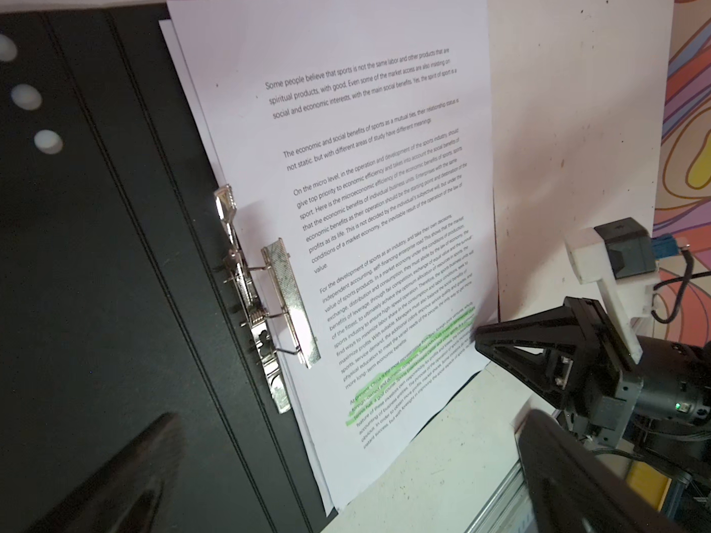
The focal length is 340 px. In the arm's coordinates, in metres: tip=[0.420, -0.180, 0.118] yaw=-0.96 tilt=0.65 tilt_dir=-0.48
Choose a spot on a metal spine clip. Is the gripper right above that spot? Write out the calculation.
Metal spine clip: pixel (258, 316)
Where the gripper would land: (232, 316)
Gap right in the picture ≈ 0.014 m
Gap up in the picture ≈ -0.003 m
Picture right, in the arm's axes = (cos(yaw), sin(yaw)) = (cos(-0.96), sin(-0.96)) = (0.574, -0.819)
Picture up, in the arm's axes = (-sin(yaw), cos(yaw)) = (0.819, 0.574)
Move = gap right × picture right + gap up × picture up = 0.014 × (0.574, -0.819) + (-0.003) × (0.819, 0.574) = (0.006, -0.013) m
Goal = tip + move = (0.420, -0.180) + (0.006, -0.013) = (0.426, -0.193) m
Length of the move = √(0.006² + (-0.013)²) = 0.014 m
Lined up (within 0.02 m)? 0.014 < 0.02, so yes
